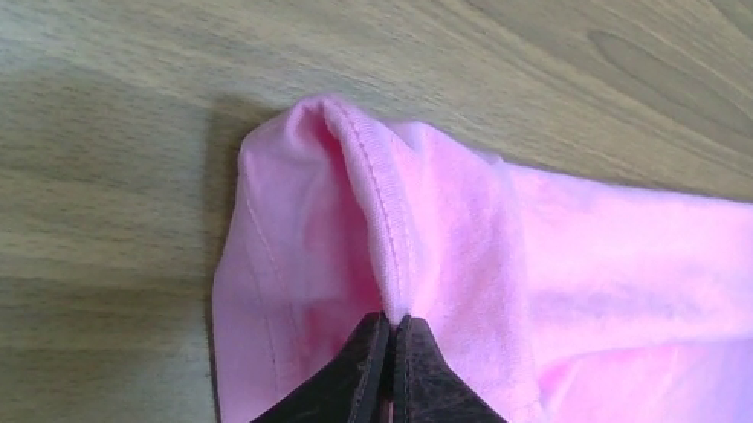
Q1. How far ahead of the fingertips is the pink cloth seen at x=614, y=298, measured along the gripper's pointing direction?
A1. about 6.0 centimetres

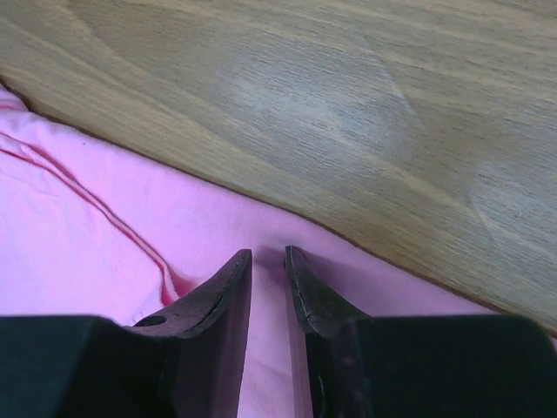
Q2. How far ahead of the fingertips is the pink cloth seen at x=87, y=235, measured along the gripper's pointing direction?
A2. about 4.0 centimetres

